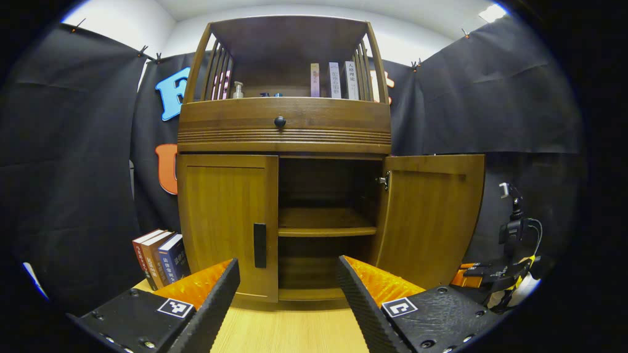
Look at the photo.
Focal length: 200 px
- Depth reading at the wooden shoe cabinet at (283, 135)?
(1) 0.293m (2) 0.455m
- 2
- How far does point (396, 70) sit from the black handle at (259, 245)?
(1) 0.377m (2) 0.718m (3) 1.371m (4) 0.197m
- 3
- Say which is nearer to the lens: the black handle at (259, 245) or point (413, 270).
(1) point (413, 270) (2) the black handle at (259, 245)
- 1
- How far from the camera would you say the inner shelf at (326, 220) is?
(1) 1.194m (2) 0.834m (3) 0.582m
- 3
- From the camera, how far is point (288, 89)?
(1) 1.517m (2) 0.819m
- 2
- Distance of point (409, 53) from the lens?
(1) 1.066m (2) 0.512m
- 1
- how far is it the wooden shoe cabinet at (283, 135) to the inner shelf at (326, 220)
(1) 0.313m (2) 0.524m (3) 1.466m (4) 0.876m
- 1
- depth of point (194, 45)
(1) 0.816m (2) 1.592m
- 1
